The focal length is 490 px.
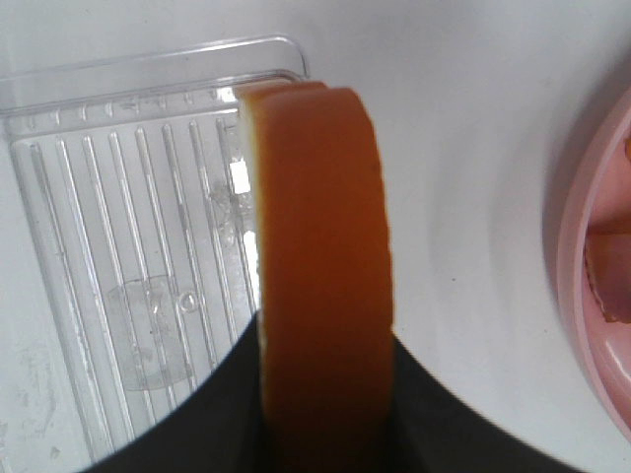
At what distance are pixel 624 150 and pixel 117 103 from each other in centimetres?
20.8

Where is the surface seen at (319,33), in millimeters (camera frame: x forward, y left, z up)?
(199, -3, 74)

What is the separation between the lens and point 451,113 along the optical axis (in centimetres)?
20.5

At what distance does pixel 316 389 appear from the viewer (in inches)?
2.85

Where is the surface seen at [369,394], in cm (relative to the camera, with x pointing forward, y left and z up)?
(7.4, -0.8, -2.7)

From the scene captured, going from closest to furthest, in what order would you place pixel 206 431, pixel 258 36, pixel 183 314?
pixel 206 431, pixel 258 36, pixel 183 314

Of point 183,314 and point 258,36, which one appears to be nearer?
point 258,36

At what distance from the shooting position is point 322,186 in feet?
0.234

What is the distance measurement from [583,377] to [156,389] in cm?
19.6

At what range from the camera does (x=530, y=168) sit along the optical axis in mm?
209

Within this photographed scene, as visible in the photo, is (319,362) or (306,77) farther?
(306,77)

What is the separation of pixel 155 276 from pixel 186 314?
22 mm

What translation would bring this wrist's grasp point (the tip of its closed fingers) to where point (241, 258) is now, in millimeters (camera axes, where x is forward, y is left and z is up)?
(94, 32, 12)

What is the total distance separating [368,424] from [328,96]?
53 mm

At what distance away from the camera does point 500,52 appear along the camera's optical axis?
20.1 cm

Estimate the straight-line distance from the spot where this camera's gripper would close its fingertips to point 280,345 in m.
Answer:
0.051

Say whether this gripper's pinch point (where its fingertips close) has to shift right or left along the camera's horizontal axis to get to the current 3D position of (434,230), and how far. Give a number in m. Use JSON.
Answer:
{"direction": "right", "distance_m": 0.053}

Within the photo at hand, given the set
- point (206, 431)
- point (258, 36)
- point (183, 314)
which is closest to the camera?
point (206, 431)

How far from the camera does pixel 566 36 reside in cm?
20.0

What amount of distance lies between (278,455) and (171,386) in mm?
167

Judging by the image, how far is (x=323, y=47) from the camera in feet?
0.655

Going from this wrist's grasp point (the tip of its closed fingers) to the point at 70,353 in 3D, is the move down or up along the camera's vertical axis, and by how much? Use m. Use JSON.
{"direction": "down", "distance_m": 0.031}

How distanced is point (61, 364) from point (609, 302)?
9.36 inches

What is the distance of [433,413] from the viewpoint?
0.242 feet

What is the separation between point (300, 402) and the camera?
2.87 inches

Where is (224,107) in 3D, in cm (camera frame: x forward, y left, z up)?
(20.2, 3.7, 4.4)

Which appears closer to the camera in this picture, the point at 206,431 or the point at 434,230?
the point at 206,431
